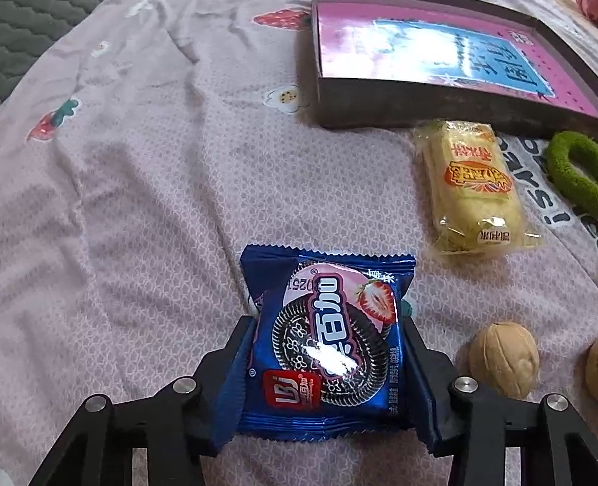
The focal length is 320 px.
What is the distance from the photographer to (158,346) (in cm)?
11.6

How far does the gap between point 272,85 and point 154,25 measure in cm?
23.2

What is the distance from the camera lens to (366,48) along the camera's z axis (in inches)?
9.17

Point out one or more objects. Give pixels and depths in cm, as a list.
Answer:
- blue cookie packet [333, 291]: 10.9 cm

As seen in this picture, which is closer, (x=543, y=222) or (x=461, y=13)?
(x=543, y=222)

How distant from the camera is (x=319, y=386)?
0.310 ft

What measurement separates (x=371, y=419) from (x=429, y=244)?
8.4cm

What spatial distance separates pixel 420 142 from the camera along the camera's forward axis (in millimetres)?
174

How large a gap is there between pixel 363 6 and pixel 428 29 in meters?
0.08

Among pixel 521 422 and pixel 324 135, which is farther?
pixel 324 135

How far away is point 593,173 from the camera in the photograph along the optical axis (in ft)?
0.51

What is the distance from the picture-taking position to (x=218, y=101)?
199 millimetres

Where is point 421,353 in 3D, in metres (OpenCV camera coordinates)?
(0.037, 0.034, 0.089)

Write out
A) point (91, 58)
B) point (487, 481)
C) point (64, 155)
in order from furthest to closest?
point (91, 58) > point (64, 155) > point (487, 481)

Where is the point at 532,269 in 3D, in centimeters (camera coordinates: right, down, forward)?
(11.6, 1.4, 12.7)

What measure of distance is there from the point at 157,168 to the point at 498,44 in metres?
0.35

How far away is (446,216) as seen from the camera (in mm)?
130

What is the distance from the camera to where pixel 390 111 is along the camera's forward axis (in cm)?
18.0
